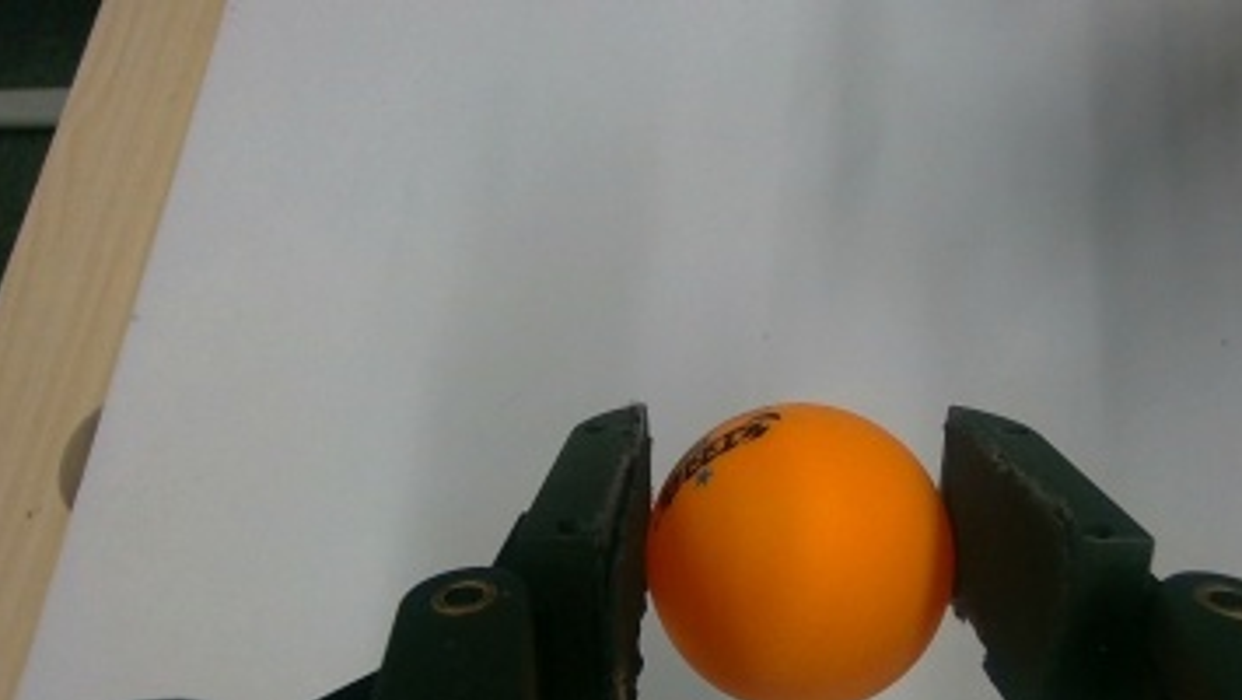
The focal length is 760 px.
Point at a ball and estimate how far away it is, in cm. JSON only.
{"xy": [799, 558], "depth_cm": 7.4}
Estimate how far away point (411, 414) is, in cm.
25.8
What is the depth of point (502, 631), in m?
0.062
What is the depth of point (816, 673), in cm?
7.6
